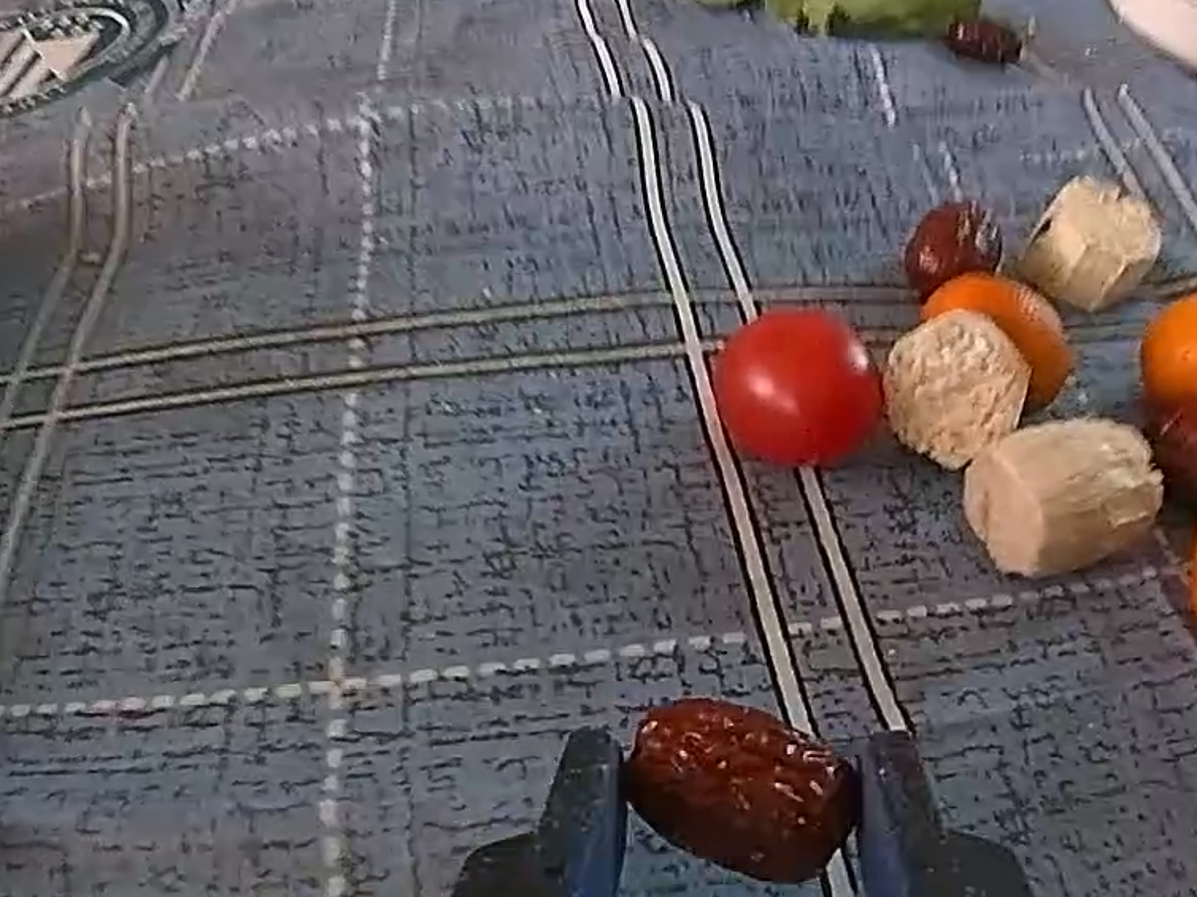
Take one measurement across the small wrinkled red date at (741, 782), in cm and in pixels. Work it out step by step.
Physical span ≈ 2.0 cm
Endpoints: (703, 859), (774, 717)
Apparent span = √((774 - 703)² + (859 - 717)²) = 159 px
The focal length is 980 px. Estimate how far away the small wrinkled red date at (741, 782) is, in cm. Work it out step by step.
Distance = focal length · physical span / apparent span = 980 · 2.0 / 159 = 12.3 cm
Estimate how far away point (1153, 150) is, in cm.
28.5
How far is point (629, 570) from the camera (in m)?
0.166
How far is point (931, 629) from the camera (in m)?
0.165
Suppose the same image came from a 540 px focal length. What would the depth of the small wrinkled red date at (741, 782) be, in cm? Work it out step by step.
Distance = focal length · physical span / apparent span = 540 · 2.0 / 159 = 6.8 cm
